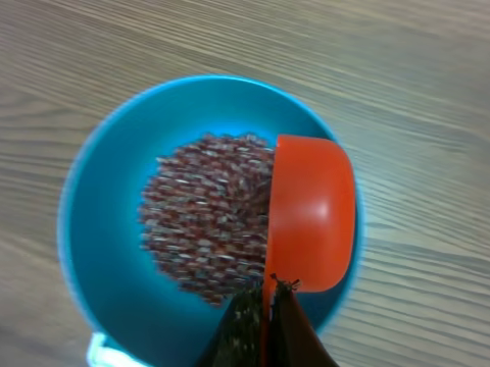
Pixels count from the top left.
Compute the depth of the blue bowl in camera coordinates. No need to be exact.
20 cm
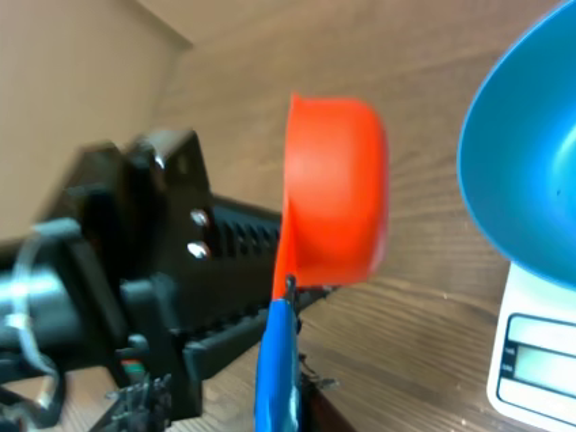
Compute the depth of the orange scoop in camera coordinates. No need to be exact.
12 cm
